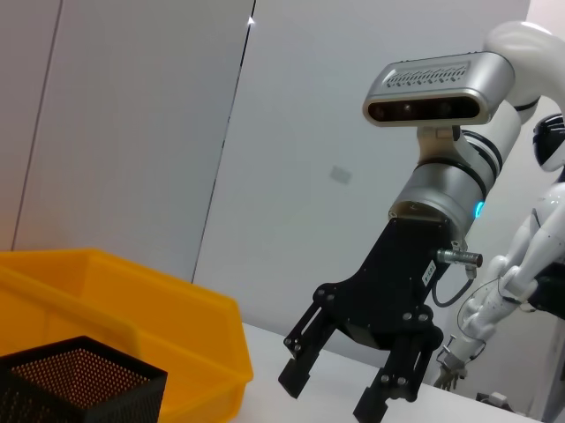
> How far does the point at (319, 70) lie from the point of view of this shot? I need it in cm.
82.4 cm.
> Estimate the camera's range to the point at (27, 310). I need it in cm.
42.3 cm.
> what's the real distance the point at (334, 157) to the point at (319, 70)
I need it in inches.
5.3 in.
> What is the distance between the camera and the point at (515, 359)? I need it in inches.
98.4 in.
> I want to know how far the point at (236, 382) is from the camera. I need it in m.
0.465 m.
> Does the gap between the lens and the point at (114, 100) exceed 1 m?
No.
